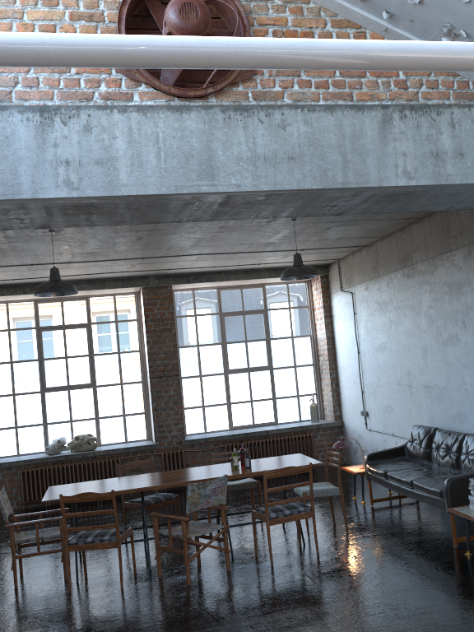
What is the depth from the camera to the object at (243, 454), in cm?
879.2
